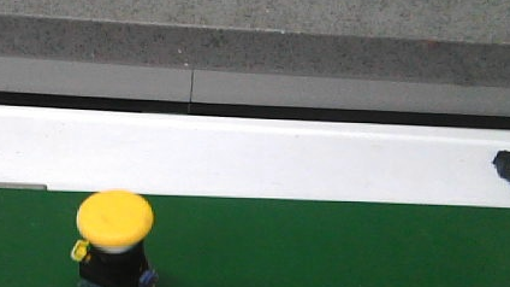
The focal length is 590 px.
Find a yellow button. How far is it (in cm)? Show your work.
Location: (114, 218)
Edges: (77, 219), (153, 219)
Span in pixels = 153 - 77 = 76 px
Actual span ≈ 3.7 cm
Depth = focal length × actual span / span in pixels = 590 × 3.7 / 76 = 28.7 cm
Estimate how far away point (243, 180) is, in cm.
51.6
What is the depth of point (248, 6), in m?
0.524
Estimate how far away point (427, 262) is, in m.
0.373
